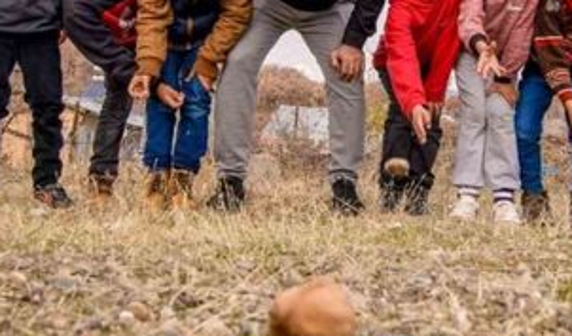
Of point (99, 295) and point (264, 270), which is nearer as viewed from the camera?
point (99, 295)

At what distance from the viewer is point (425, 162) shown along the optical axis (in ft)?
17.6

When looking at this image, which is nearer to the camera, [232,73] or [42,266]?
[42,266]

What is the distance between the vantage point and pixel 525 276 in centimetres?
276

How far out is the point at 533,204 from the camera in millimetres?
5290

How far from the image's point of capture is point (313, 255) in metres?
3.21

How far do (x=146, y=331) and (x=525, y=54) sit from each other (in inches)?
148

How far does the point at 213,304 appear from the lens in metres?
2.24

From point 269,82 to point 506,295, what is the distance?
1557cm

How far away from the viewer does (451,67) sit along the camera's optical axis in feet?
17.2

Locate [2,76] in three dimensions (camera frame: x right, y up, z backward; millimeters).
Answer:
(-1652, 530, -5196)

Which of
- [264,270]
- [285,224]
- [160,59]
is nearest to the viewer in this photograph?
[264,270]

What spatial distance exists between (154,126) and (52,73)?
0.71 meters

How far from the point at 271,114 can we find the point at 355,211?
32.2 ft

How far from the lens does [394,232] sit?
398 cm

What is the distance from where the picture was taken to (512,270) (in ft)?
10.2

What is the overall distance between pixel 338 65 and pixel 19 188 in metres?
2.87

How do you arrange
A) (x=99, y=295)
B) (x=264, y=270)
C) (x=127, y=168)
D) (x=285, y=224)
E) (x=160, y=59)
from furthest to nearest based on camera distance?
(x=127, y=168) > (x=160, y=59) > (x=285, y=224) > (x=264, y=270) > (x=99, y=295)

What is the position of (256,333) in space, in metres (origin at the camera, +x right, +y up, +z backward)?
(-0.07, -0.36, -1.99)

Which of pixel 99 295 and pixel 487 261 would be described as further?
pixel 487 261

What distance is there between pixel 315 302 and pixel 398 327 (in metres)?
0.83

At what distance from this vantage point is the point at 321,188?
685 cm

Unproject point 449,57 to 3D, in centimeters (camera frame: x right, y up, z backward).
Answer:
(94, 63, -521)
